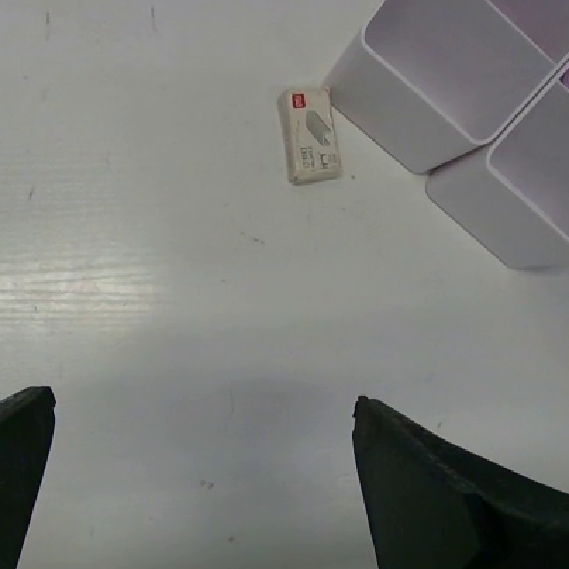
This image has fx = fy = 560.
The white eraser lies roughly 259 millimeters from the fingertips.
